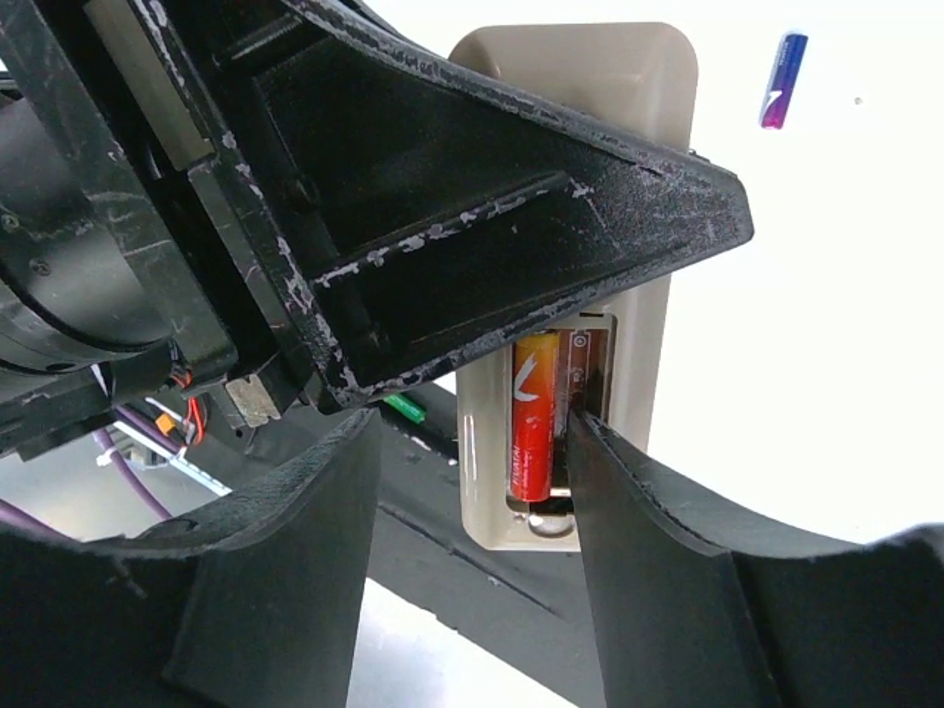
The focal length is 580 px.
**Question:** Quick sanity check: is the green battery at <418, 413> closer than 4.7 inches to the end effector tips? True or false?
**Answer:** False.

**Question:** How far are the gripper fingertips from the red battery at <536, 353>? Use inches.
**Answer:** 1.2

